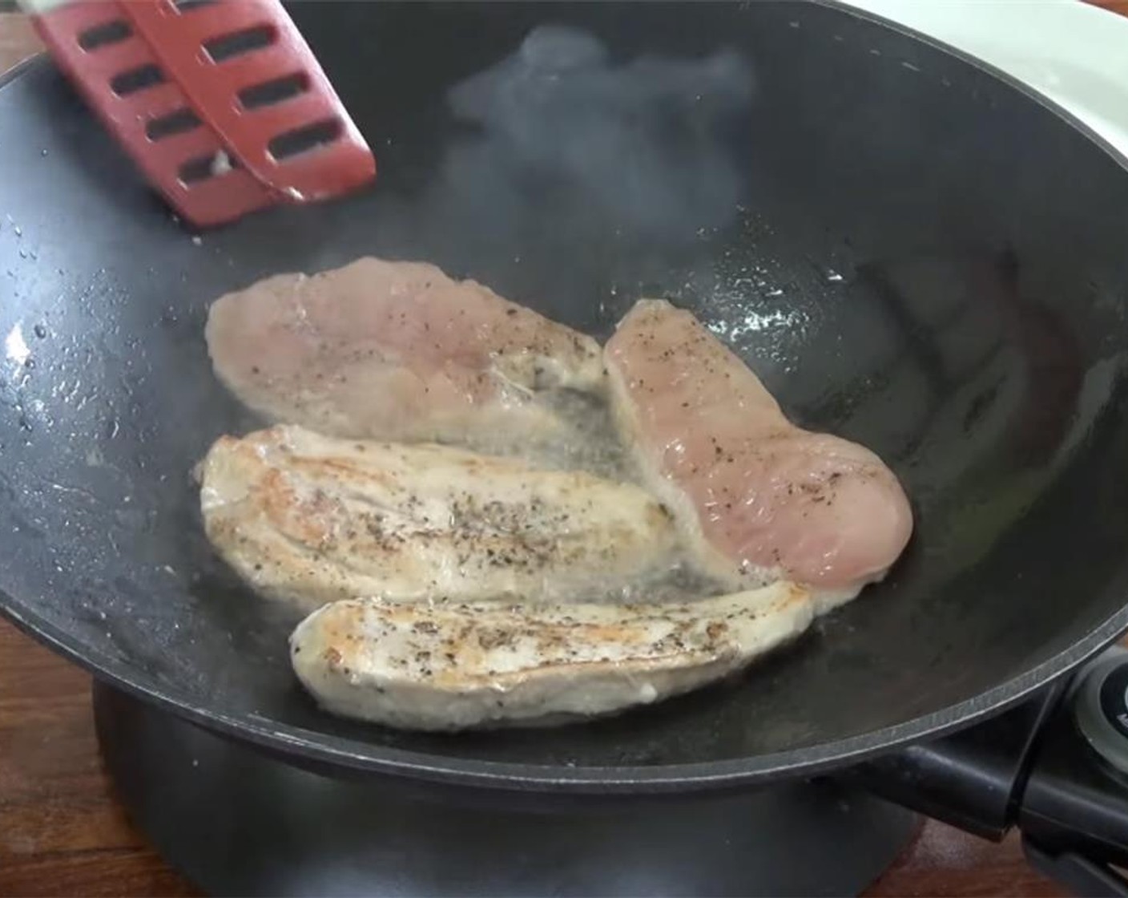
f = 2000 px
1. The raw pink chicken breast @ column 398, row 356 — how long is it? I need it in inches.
roughly 5.3 inches
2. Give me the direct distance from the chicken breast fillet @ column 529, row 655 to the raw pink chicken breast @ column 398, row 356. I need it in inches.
roughly 6.2 inches
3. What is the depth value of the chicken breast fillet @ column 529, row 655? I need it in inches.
roughly 22.0 inches
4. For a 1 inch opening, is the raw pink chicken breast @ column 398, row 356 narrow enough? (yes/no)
no
